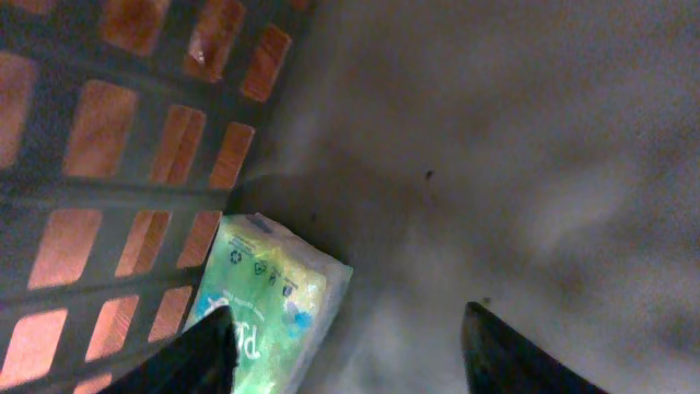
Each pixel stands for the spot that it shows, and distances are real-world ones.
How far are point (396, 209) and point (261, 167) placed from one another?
60 millimetres

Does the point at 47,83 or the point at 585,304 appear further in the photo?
the point at 585,304

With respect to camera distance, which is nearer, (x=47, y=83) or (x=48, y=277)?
(x=47, y=83)

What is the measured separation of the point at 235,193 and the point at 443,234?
0.284 feet

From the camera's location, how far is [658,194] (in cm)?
10.5

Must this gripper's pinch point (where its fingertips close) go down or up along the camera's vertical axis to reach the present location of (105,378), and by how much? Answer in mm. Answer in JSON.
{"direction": "down", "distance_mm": 37}

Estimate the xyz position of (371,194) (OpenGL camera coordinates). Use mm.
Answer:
(8, 1, -142)

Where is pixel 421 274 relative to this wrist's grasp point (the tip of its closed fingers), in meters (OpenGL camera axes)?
(0.027, 0.005, -0.039)

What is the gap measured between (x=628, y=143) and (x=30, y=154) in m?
0.17

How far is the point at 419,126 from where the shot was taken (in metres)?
0.13

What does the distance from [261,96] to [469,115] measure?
0.08 metres

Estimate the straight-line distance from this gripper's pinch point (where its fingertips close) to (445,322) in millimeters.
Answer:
52

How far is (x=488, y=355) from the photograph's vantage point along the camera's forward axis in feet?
0.23

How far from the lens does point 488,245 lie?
0.410 ft

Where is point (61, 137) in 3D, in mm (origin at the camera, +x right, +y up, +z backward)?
(-76, 16, -92)

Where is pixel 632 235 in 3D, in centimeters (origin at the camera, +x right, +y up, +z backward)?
(8.6, -1.2, -10.8)

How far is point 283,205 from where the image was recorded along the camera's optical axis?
15.6 centimetres

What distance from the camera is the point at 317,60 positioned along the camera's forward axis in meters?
0.15

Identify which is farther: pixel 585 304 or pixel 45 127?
pixel 585 304

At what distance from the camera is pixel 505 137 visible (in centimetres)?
12.2

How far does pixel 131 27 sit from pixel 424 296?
126 millimetres

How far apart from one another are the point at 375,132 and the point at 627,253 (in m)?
0.09

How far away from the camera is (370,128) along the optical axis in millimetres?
142

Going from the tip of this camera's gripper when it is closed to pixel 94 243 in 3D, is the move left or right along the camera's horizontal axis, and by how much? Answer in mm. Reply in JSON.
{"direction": "left", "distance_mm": 81}

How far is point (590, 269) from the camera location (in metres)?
0.11
